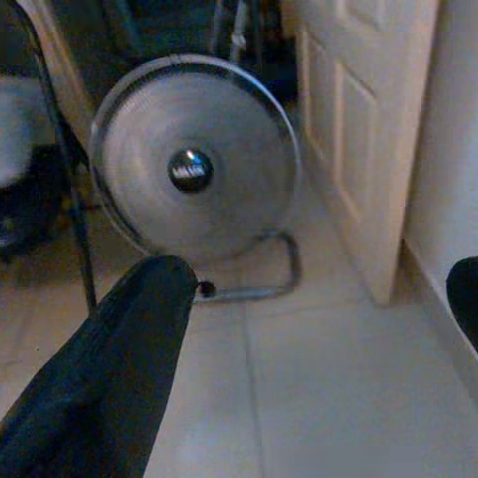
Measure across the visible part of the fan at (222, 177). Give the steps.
Real size ≈ 43.4 cm
Edges: (93, 177), (300, 177)
Size in pixels = 300 - 93 = 207 px
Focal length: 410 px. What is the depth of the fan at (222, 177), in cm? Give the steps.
Depth = focal length × real size / size in pixels = 410 × 43.4 / 207 = 86.0 cm
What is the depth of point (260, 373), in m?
0.83
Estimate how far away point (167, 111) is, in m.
0.81
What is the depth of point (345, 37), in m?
0.81
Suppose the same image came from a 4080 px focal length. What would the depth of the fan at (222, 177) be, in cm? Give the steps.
Depth = focal length × real size / size in pixels = 4080 × 43.4 / 207 = 855.4 cm
